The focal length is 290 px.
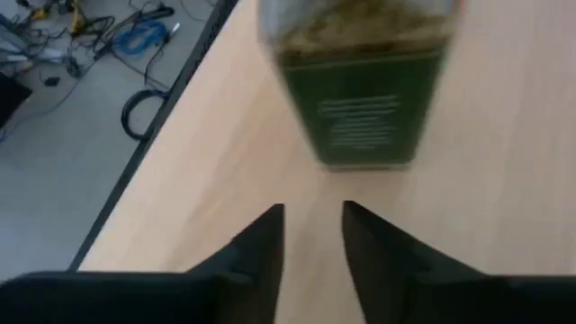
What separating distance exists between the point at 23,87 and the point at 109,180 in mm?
1035

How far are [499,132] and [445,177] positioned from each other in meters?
0.030

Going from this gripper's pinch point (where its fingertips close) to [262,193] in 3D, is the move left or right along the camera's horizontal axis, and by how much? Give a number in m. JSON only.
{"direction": "left", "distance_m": 0.024}

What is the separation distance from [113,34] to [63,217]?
1.155 meters

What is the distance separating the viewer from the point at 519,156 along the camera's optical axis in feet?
0.383

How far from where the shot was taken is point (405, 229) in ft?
0.386

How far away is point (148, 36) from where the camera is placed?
5.615 feet

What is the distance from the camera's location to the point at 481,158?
0.120m

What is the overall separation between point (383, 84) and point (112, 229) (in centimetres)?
15.4

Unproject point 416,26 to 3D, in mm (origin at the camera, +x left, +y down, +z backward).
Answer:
(-27, -30, -63)

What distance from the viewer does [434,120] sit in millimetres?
131

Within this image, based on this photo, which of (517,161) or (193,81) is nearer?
(517,161)

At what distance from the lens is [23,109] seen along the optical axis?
177.8cm

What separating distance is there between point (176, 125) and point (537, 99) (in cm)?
17.9

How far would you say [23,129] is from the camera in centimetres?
170.7

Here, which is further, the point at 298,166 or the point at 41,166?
the point at 41,166

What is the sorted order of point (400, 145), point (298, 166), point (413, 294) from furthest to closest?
1. point (298, 166)
2. point (400, 145)
3. point (413, 294)

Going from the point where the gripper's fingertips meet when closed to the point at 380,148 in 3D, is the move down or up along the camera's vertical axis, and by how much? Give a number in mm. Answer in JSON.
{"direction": "up", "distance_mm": 25}

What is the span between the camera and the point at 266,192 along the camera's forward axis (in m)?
0.140

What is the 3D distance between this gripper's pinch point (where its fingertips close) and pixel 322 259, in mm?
24

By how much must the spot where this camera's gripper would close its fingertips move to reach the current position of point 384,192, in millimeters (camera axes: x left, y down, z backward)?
(-30, -7, -16)

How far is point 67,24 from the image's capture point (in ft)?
6.570

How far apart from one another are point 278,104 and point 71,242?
1.567 meters

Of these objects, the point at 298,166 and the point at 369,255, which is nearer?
the point at 369,255

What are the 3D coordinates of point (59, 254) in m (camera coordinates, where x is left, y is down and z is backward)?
(1.041, 0.403, -1.303)

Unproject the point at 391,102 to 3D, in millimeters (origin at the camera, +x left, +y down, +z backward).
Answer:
(-29, -18, -83)

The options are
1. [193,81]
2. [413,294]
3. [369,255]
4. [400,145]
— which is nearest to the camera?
[413,294]
